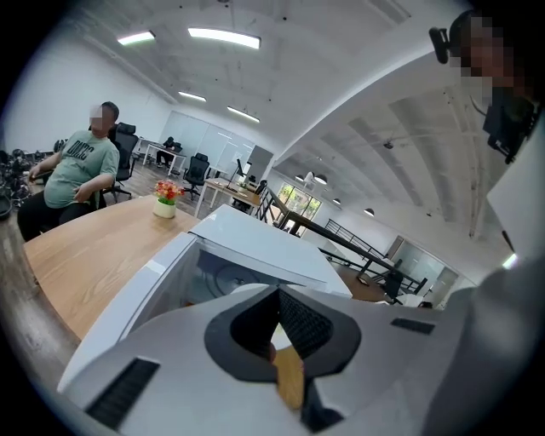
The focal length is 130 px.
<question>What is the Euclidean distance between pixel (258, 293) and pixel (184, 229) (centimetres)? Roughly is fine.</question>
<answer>69 centimetres</answer>
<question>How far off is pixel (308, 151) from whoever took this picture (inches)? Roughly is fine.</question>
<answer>188 inches</answer>
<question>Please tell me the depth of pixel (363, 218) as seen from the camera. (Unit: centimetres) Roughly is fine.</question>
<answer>563 centimetres</answer>
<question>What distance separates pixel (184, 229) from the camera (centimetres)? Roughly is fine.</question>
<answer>60 centimetres</answer>
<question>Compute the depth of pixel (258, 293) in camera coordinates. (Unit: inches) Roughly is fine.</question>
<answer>4 inches</answer>
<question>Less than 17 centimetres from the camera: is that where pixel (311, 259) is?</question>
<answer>no</answer>
